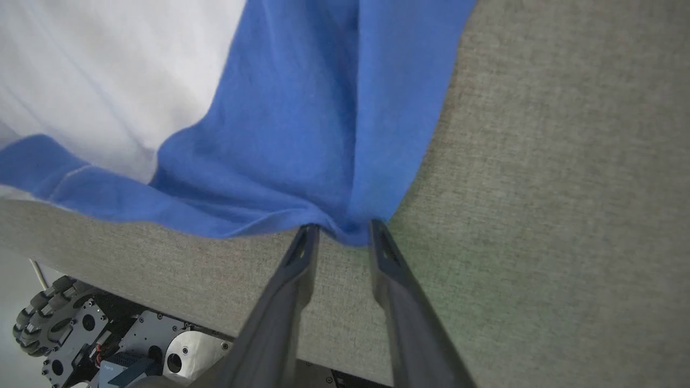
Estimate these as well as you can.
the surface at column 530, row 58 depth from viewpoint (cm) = 10
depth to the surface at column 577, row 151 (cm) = 10
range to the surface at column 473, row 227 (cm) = 11
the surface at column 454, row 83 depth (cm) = 10
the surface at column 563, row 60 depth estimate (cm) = 9
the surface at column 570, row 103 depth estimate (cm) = 10
